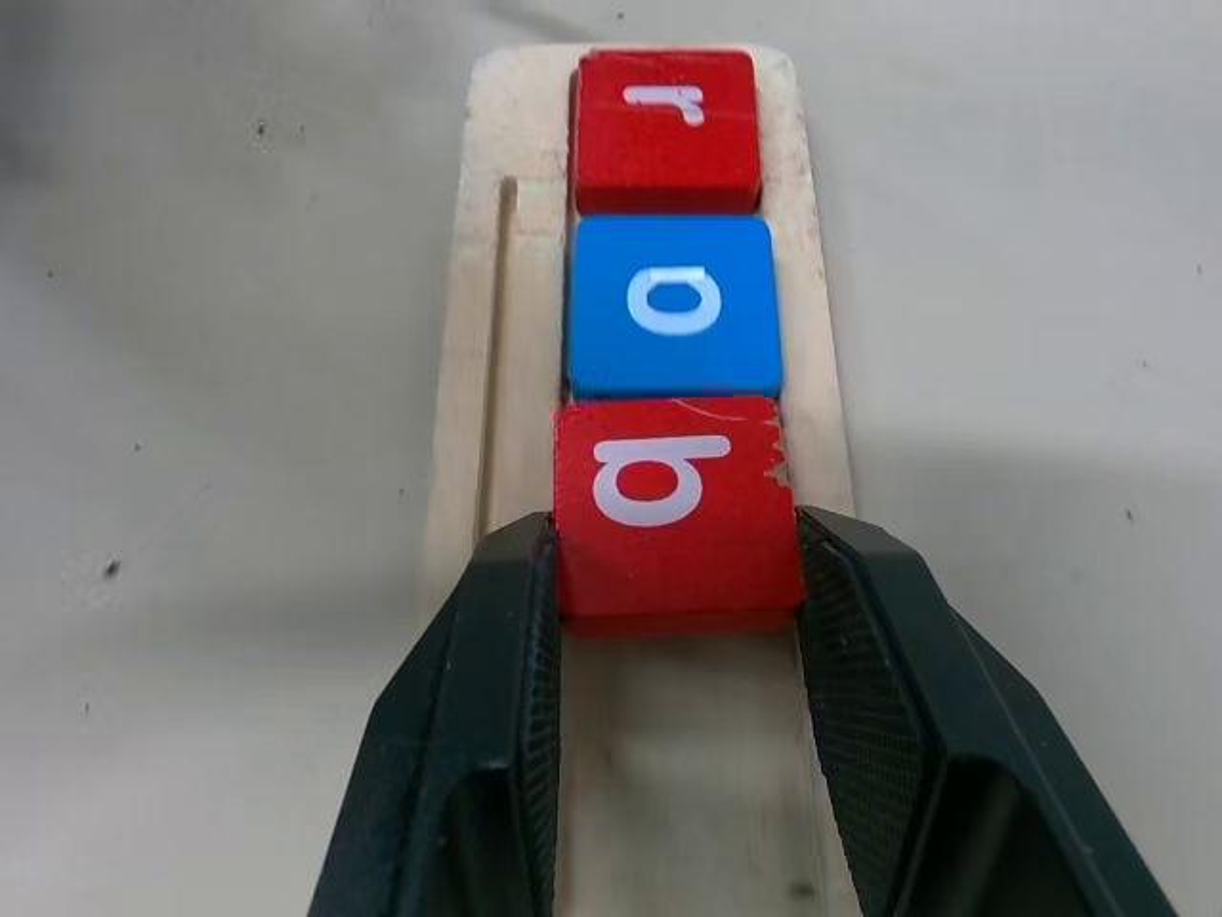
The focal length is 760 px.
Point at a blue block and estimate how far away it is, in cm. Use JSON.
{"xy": [673, 297], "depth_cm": 11.0}
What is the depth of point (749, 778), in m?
0.096
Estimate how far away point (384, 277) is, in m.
0.127
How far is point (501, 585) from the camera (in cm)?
7.6
